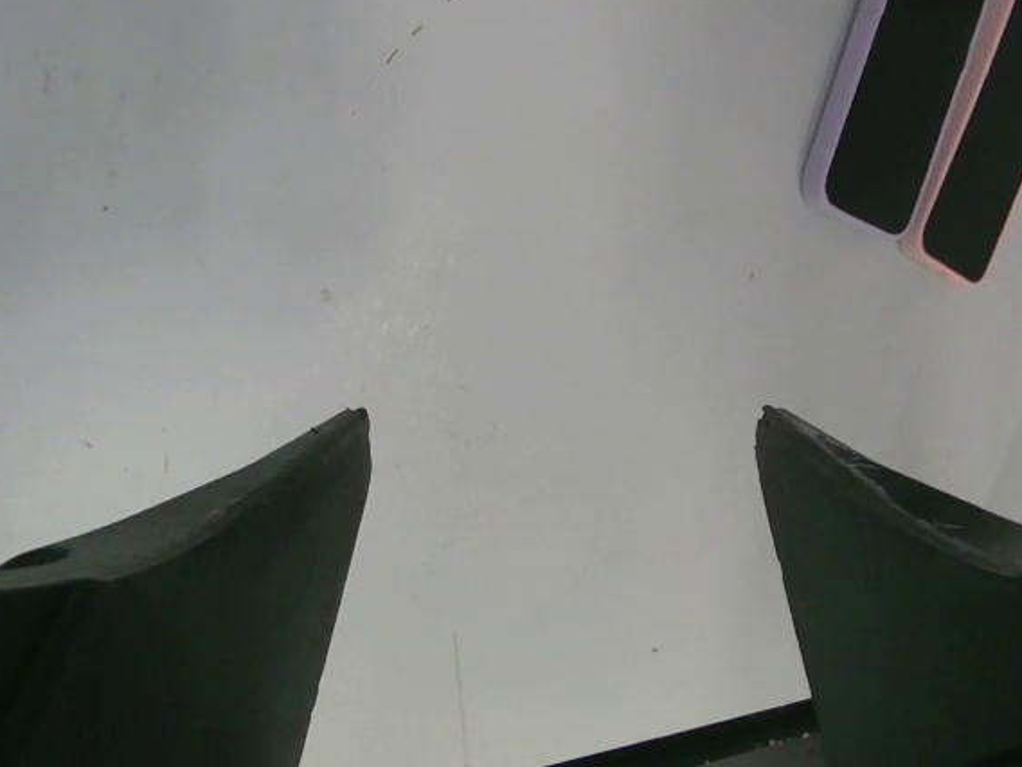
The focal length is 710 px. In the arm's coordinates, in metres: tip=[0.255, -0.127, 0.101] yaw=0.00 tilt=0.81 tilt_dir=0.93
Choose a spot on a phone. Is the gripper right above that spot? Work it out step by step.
Phone: at (1006, 96)
Going straight down, the gripper lands at: (411, 332)
Error right in the picture ≈ 0.315 m
Error up in the picture ≈ 0.082 m
Picture right, in the arm's axes = (cos(yaw), sin(yaw)) = (cos(0.00), sin(0.00)) = (1.000, 0.000)
Picture up, in the arm's axes = (-sin(yaw), cos(yaw)) = (0.000, 1.000)
Move = error right · picture right + error up · picture up = 0.315 · (1.000, 0.000) + 0.082 · (0.000, 1.000) = (0.315, 0.082) m
Target = tip + move = (0.255, -0.127) + (0.315, 0.082) = (0.570, -0.045) m
Distance to move = √(0.315² + 0.082²) = 0.325 m
Lined up (within 0.02 m)? 0.325 ≥ 0.02, so no
